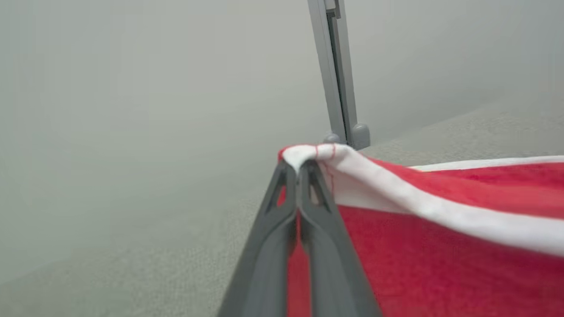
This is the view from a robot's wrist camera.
<question>How much distance separates the camera from the spot at (x=561, y=146)?</question>
<answer>Maybe 9.8in.</answer>
<question>Tell me the distance from the viewpoint to the spot at (x=4, y=86).</question>
<answer>19.3in.</answer>
<question>How far from the camera would you say the pale wall located at (x=67, y=58) is?</question>
<answer>The pale wall located at (x=67, y=58) sits about 19.2in away.</answer>
